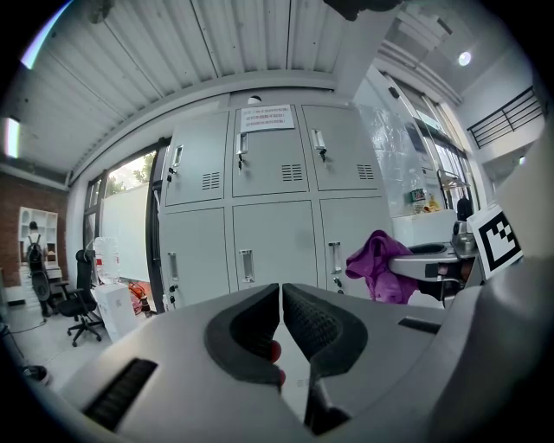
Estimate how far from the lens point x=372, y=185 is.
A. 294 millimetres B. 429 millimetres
B. 429 millimetres

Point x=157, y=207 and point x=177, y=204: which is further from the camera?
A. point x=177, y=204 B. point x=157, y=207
B. point x=157, y=207

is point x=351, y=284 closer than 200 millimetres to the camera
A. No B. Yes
A. No

